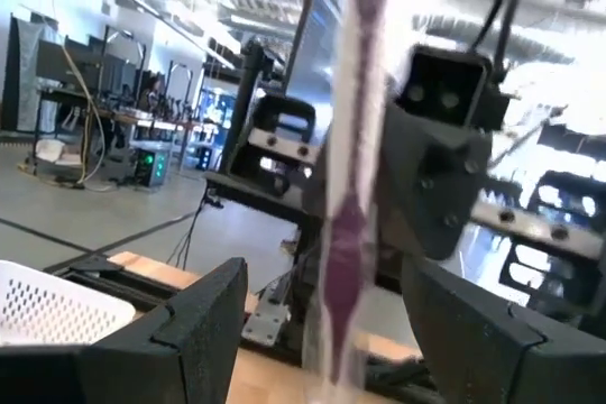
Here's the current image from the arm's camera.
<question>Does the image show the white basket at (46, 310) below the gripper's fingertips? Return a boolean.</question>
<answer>True.</answer>
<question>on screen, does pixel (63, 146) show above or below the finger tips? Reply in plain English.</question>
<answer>In the photo, pixel (63, 146) is above the finger tips.</answer>
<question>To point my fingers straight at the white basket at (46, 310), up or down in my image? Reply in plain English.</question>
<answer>Should be down.</answer>
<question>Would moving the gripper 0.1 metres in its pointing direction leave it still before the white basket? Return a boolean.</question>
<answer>True</answer>
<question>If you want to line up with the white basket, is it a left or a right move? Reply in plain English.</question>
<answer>Going by the photo, left.</answer>
